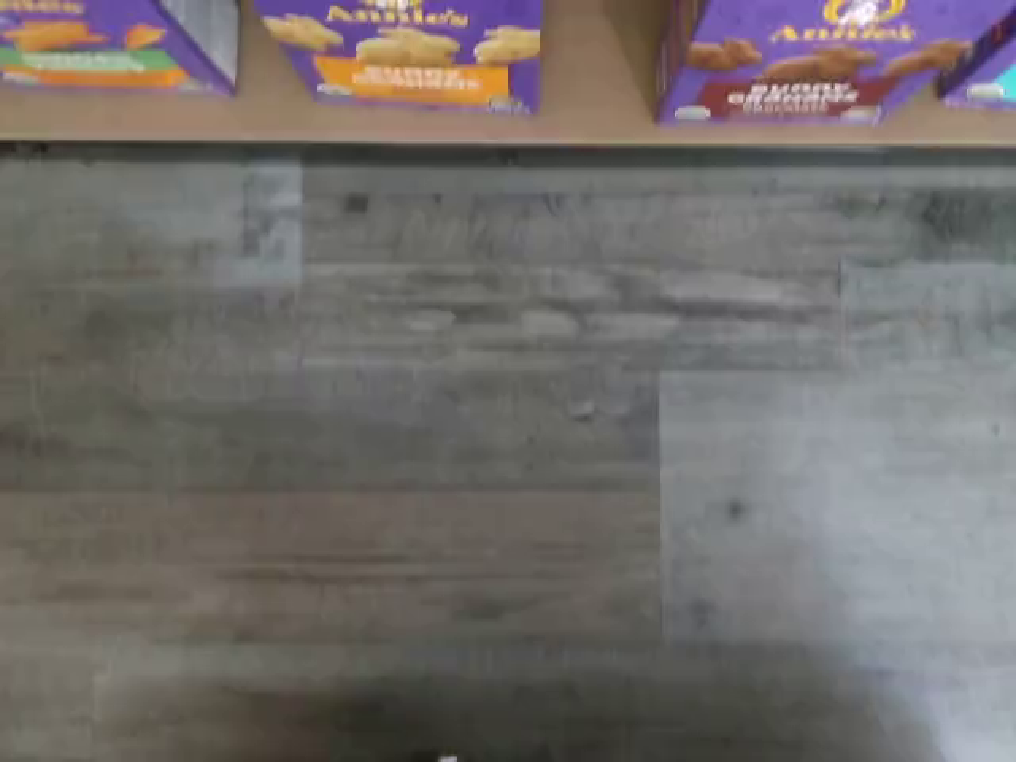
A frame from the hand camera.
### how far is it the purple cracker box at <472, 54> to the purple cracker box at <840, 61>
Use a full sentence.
The distance from the purple cracker box at <472, 54> to the purple cracker box at <840, 61> is 18.6cm.

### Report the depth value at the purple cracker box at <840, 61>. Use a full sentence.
The purple cracker box at <840, 61> lies at roughly 48.4cm from the camera.

